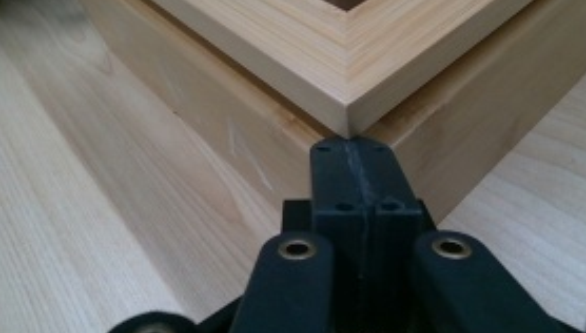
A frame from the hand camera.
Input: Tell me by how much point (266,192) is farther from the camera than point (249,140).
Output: Approximately 0.032 metres.
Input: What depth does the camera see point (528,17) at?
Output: Approximately 0.126 metres.
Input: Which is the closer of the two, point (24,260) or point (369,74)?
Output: Point (369,74).
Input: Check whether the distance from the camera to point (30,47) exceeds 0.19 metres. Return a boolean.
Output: True
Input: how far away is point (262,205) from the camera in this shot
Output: Approximately 0.203 metres.
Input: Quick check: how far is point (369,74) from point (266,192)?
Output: Approximately 0.112 metres.
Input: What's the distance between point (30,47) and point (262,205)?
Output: Approximately 0.219 metres.
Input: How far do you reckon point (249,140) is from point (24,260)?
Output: Approximately 0.127 metres.
